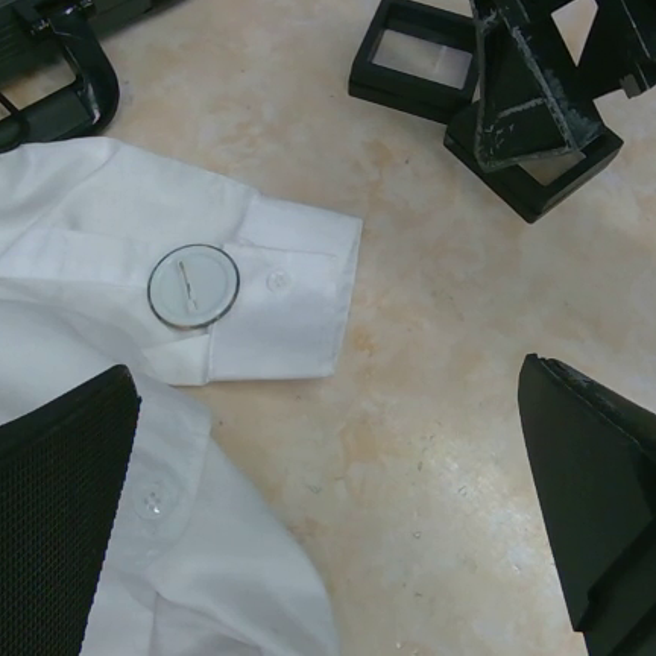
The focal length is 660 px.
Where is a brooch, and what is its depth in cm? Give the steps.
Location: (193, 286)
Edge pixels: (148, 287), (239, 287)
Span in the image = 239 - 148 = 91 px
True span ≈ 4.3 cm
Depth = focal length · true span / span in the image = 660 · 4.3 / 91 = 31.2 cm
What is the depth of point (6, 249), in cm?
30.1
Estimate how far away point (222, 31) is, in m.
0.396
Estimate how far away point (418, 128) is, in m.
0.373
